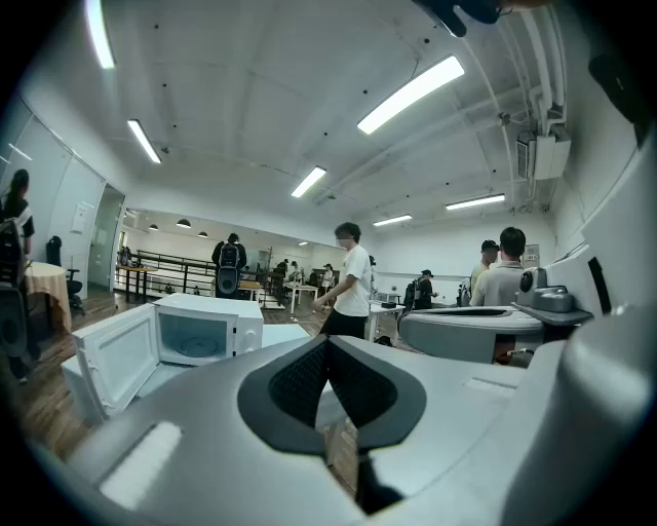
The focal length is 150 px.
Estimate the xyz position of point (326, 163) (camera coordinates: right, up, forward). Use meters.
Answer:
(-0.019, 2.109, 3.101)

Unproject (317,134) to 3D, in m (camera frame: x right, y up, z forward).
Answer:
(-0.181, 2.252, 2.333)

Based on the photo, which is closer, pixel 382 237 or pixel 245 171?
pixel 245 171

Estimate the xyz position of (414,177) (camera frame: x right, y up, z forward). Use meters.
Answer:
(1.909, 1.819, 2.932)

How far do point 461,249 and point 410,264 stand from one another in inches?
68.34

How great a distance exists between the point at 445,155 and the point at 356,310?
311.4 centimetres

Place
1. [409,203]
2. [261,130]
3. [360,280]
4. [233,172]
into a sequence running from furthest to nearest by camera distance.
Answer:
[409,203] → [233,172] → [261,130] → [360,280]

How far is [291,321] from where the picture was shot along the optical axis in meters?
3.330

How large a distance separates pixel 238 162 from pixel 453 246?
6403 millimetres

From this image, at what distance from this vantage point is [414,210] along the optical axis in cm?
424.0

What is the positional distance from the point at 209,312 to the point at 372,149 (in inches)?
129.83

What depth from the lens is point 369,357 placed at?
7.4 centimetres

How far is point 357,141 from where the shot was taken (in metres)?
2.373

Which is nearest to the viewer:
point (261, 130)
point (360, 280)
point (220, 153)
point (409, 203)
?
point (360, 280)

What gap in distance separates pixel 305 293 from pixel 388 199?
4045mm

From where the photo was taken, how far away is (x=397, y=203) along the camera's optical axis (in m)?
4.143

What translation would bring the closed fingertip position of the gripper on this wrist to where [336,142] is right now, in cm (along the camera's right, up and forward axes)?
(14.8, 223.5, 237.0)

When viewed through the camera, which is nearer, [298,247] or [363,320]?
[363,320]

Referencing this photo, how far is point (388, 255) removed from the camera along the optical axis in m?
5.758

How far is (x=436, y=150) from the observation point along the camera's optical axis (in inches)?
81.50

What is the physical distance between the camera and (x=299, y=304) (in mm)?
4960

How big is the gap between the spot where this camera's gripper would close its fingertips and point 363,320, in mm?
1457

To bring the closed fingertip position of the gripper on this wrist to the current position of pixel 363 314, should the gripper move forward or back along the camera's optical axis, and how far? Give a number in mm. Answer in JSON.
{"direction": "forward", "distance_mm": 1273}

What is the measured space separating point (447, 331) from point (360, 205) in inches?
196.51

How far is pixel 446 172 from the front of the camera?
2487 millimetres

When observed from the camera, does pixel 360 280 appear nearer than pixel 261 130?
Yes

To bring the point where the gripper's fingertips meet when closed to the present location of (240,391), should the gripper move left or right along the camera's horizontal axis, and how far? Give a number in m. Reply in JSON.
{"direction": "left", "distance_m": 0.038}
